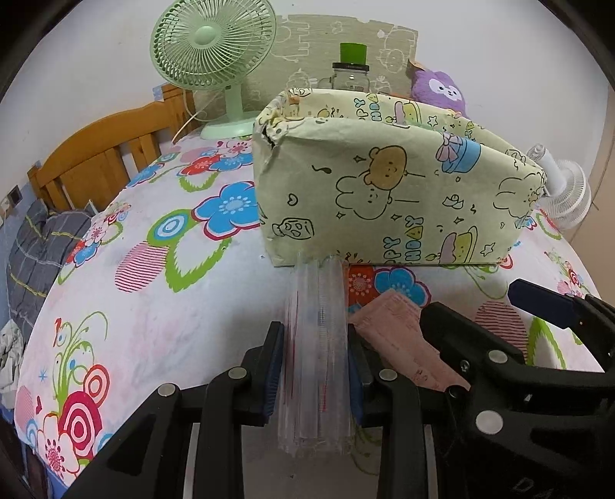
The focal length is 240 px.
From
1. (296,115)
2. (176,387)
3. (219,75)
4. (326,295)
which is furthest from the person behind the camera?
(219,75)

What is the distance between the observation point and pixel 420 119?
7.62 inches

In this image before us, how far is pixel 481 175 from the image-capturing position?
9.6 cm

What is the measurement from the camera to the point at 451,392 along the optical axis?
0.058 m

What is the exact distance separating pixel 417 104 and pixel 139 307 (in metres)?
0.311

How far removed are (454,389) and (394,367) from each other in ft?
0.149

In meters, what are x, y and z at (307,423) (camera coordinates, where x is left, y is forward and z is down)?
(0.001, 0.075, 0.058)

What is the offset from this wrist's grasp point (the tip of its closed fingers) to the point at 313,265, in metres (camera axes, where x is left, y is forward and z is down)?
(-0.002, 0.008, -0.037)

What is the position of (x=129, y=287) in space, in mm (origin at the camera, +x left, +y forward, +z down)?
(143, 147, 15)

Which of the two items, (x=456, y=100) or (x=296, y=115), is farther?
(x=456, y=100)

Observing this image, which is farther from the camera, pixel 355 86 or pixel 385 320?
pixel 355 86

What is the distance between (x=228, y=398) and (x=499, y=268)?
21.9 centimetres

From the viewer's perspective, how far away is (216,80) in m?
0.275

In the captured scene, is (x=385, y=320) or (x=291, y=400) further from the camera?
(x=385, y=320)

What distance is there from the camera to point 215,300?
14.2 centimetres

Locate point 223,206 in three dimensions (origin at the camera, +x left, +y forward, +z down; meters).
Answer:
(0.084, 0.213, -0.060)

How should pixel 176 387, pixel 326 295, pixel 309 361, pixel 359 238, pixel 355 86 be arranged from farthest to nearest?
pixel 355 86 > pixel 359 238 > pixel 326 295 > pixel 309 361 > pixel 176 387

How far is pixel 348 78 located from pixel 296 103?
0.257 m

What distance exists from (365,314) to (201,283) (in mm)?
110

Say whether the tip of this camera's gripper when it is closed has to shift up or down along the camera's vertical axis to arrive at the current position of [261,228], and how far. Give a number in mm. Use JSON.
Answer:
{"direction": "up", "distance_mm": 58}

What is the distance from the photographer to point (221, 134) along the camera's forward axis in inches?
14.59

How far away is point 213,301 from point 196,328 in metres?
0.021

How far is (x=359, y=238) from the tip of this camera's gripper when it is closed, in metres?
0.059

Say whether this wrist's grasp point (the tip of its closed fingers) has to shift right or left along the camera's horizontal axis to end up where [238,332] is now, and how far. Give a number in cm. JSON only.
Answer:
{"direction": "left", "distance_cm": 4.1}

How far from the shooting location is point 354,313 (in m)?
0.126

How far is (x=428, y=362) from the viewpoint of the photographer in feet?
0.344

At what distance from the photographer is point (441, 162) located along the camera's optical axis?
0.092m
